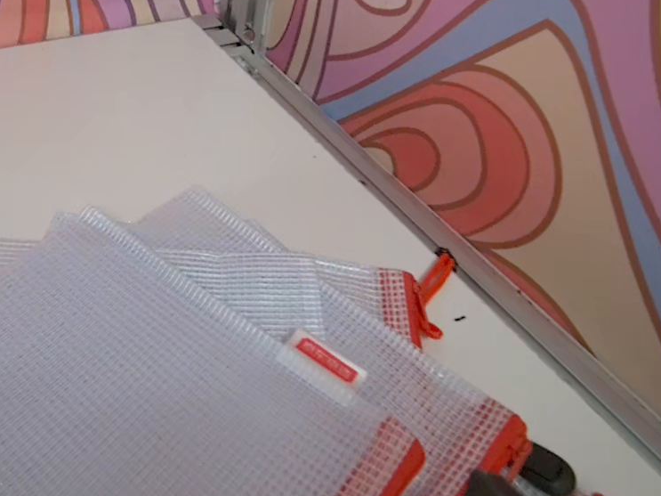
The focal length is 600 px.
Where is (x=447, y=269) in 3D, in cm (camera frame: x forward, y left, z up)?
(33.7, -5.6, -0.8)

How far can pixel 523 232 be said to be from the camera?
0.364 metres

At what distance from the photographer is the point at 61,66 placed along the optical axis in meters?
0.378

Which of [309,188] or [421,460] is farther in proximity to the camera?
[309,188]

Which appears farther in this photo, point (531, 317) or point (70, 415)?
point (531, 317)

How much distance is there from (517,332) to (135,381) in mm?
187

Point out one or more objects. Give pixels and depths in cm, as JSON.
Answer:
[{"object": "document bags", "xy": [100, 438], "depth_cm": 21.2}]

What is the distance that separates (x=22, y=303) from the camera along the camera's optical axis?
0.791ft

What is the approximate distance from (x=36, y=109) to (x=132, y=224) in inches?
4.59

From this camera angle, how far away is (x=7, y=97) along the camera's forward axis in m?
0.339

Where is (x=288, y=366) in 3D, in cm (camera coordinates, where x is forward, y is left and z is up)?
(25.3, 1.9, -4.4)

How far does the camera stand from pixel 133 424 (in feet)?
0.720

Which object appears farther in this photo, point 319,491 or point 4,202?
point 4,202

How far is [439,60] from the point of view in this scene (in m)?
0.372

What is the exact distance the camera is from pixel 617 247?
32.7cm

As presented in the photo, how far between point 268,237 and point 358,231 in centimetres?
5.4

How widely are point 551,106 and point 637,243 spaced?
0.071 meters

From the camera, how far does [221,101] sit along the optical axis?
0.397 m
